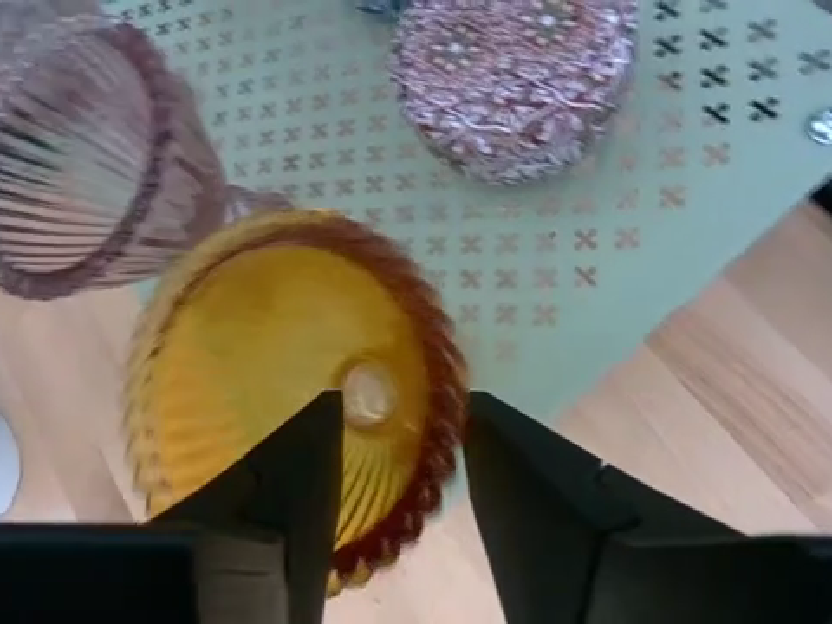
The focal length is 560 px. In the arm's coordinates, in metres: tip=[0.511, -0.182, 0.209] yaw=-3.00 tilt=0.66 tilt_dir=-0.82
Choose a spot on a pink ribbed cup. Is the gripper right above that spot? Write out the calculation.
Pink ribbed cup: pixel (75, 156)
Going straight down, the gripper lands at: (401, 415)
Offset right in the picture ≈ -0.080 m
Offset up in the picture ≈ 0.065 m
Picture right, in the arm's axes = (cos(yaw), sin(yaw)) = (cos(-3.00), sin(-3.00)) = (-0.990, -0.141)
Picture up, in the arm's axes = (-sin(yaw), cos(yaw)) = (0.141, -0.990)
Move = offset right × picture right + offset up × picture up = -0.080 × (-0.990, -0.141) + 0.065 × (0.141, -0.990) = (0.088, -0.053) m
Target = tip + move = (0.511, -0.182) + (0.088, -0.053) = (0.599, -0.235) m
Length of the move = √(0.088² + (-0.053)²) = 0.103 m
Lined up (within 0.02 m)? 0.103 ≥ 0.02, so no
